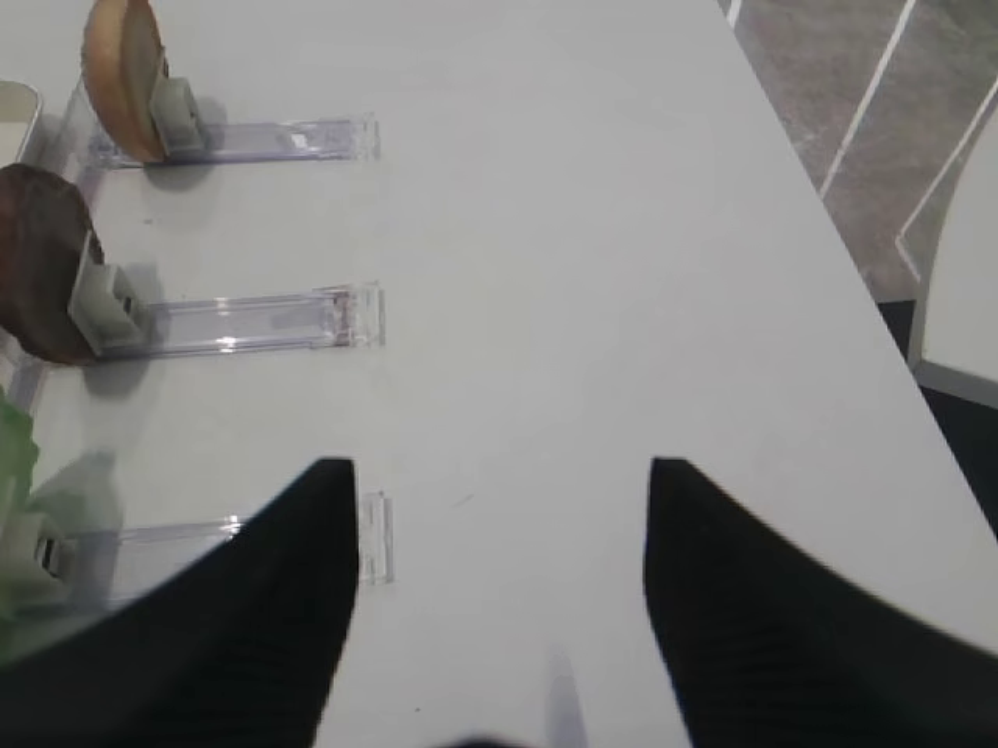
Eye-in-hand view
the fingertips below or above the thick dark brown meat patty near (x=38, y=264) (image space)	below
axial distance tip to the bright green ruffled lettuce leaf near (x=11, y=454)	16.2 cm
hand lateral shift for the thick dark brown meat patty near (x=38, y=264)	19.7 cm left
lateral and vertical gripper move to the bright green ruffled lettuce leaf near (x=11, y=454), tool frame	19.2 cm left, then 8.1 cm down
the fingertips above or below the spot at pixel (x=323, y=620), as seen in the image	above
